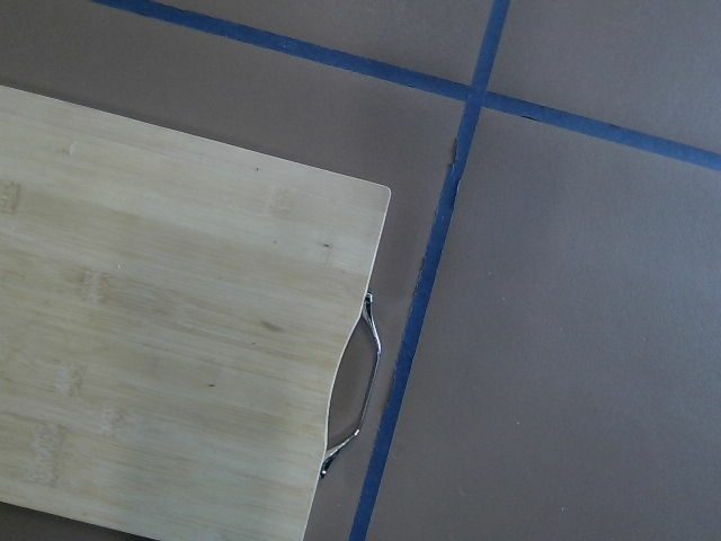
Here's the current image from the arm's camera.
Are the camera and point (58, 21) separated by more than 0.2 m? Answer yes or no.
Yes.
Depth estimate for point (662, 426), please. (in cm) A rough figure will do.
33
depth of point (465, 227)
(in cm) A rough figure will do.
33
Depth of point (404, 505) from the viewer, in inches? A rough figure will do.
13
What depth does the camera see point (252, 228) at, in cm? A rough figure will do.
31
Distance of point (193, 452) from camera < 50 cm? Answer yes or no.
Yes.
